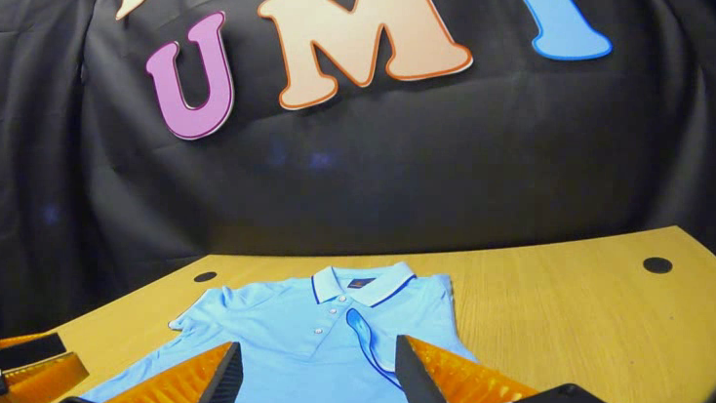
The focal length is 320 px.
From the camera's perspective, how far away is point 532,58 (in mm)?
435

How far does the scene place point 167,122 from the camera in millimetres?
639

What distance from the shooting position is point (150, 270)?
768 millimetres

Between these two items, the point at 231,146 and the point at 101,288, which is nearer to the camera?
the point at 231,146

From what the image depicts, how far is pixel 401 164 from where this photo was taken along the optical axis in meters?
0.55

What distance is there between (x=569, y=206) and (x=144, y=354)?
0.75 metres

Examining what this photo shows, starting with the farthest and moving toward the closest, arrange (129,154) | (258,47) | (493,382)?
1. (129,154)
2. (258,47)
3. (493,382)

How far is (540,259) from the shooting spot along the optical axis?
1.464ft

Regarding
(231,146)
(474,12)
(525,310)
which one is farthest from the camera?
(231,146)

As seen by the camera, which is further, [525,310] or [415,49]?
[415,49]

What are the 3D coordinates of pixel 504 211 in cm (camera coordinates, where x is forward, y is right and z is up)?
(52.6, 26.9, -1.8)

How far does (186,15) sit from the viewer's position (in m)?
0.56

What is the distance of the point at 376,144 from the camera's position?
55.6 centimetres

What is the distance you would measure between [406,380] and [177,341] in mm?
378

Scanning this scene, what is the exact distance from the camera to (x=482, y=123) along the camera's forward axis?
49.6cm

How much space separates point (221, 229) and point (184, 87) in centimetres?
40.2

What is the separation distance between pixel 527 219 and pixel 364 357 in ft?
1.32

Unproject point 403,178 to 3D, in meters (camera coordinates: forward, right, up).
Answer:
(0.560, 0.083, 0.048)

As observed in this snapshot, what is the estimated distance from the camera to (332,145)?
1.887 feet

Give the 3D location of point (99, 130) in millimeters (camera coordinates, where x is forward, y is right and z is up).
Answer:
(706, -797, 269)

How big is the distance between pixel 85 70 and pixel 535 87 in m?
1.29

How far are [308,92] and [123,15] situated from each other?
2.510ft

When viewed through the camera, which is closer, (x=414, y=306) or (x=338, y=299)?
(x=414, y=306)
